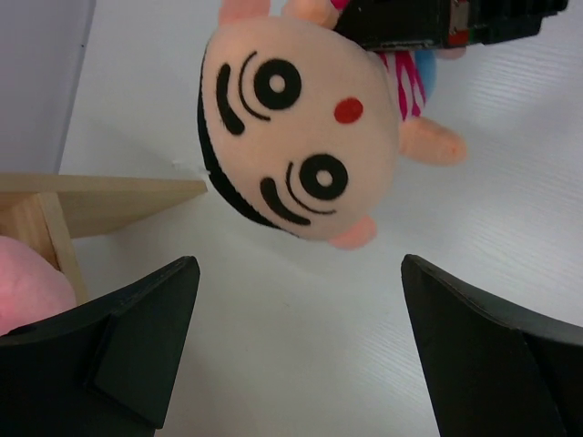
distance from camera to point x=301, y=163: 15.9 cm.
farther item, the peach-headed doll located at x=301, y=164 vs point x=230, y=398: Point x=230, y=398.
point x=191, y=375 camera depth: 49.0 cm.
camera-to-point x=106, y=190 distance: 31.2 cm.
